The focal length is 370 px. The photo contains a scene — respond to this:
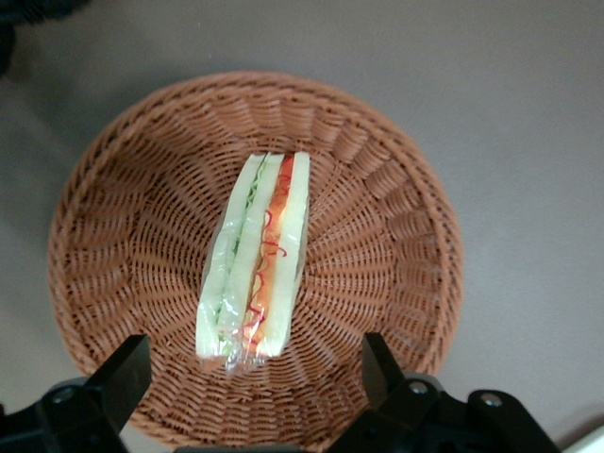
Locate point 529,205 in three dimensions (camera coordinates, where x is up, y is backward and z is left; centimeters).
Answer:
(2.2, -30.6, -19.0)

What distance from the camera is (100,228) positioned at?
0.889 feet

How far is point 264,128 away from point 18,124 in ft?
0.651

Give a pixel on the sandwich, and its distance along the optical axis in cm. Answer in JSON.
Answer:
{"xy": [253, 269], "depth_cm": 20.1}

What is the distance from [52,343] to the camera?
321 millimetres

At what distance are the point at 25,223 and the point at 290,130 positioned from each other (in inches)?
9.20

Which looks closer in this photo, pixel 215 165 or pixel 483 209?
pixel 215 165

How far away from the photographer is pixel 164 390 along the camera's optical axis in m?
0.297

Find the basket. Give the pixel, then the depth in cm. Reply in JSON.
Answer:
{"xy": [396, 256], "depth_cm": 29.6}

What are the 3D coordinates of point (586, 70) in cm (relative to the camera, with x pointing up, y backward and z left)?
(12.7, -28.8, -22.2)

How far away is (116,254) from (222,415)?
0.158m

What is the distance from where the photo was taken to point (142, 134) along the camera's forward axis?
24.6cm

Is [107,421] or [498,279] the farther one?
[498,279]

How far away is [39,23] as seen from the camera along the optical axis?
270 mm

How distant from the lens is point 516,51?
284 mm

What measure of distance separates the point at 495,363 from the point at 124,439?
13.86 inches

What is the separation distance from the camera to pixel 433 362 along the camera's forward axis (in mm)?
270

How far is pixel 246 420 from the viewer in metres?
0.302

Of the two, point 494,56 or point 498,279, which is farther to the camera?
point 498,279
